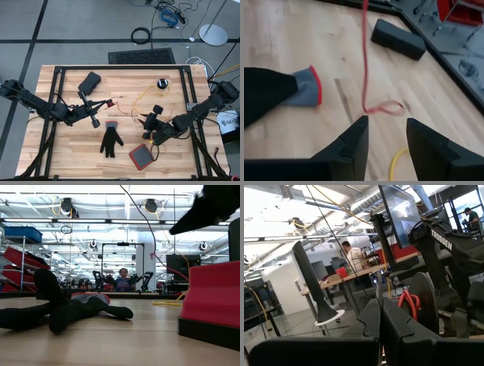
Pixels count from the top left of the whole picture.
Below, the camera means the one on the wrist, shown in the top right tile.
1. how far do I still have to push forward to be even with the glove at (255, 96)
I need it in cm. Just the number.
12.2
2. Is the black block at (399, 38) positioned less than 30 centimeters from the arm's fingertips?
no
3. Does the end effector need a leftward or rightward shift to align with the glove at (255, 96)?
left
